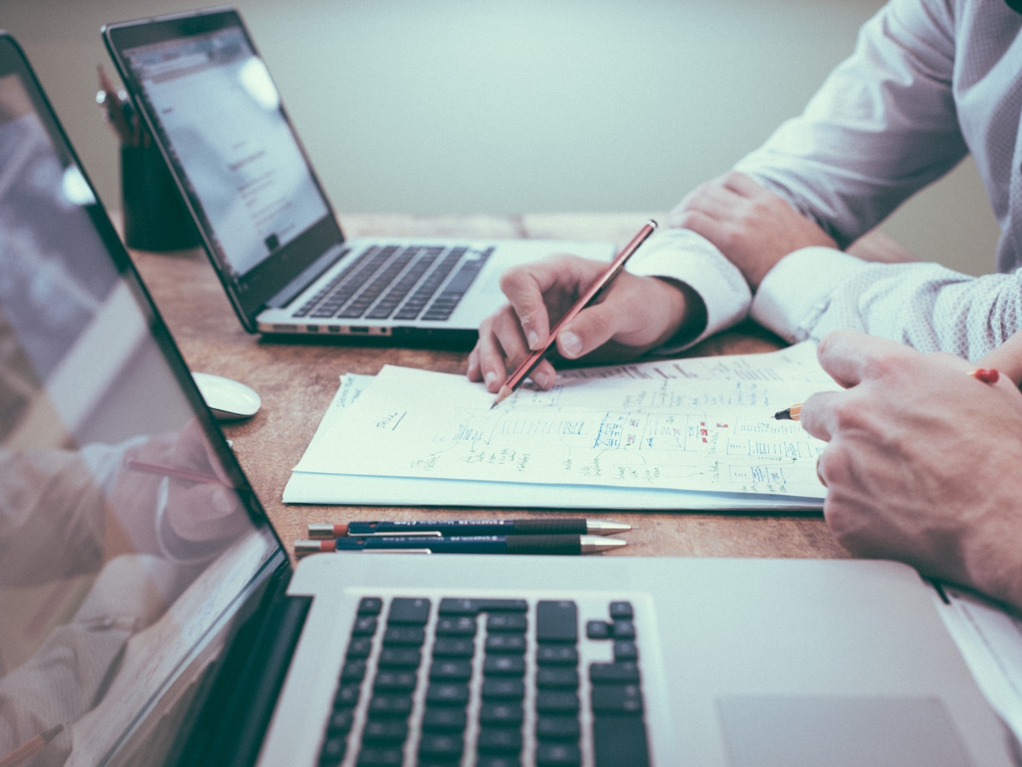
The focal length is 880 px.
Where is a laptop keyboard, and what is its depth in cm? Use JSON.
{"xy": [399, 285], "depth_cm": 59.2}
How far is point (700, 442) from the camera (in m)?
0.414
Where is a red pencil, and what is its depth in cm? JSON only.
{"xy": [576, 311], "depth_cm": 48.2}
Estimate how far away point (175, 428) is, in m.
0.323
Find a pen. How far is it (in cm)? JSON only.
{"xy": [469, 544], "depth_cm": 35.4}
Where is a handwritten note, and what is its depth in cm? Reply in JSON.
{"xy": [589, 428], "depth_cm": 42.9}
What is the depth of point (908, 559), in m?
0.344
